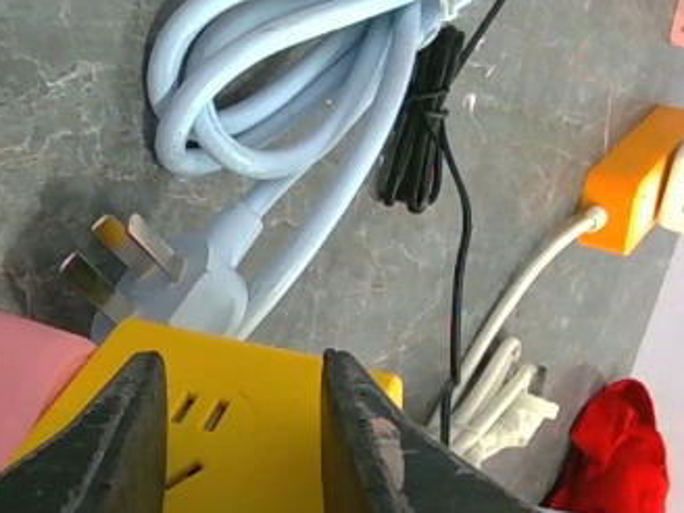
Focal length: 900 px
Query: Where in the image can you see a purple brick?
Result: can't see any purple brick
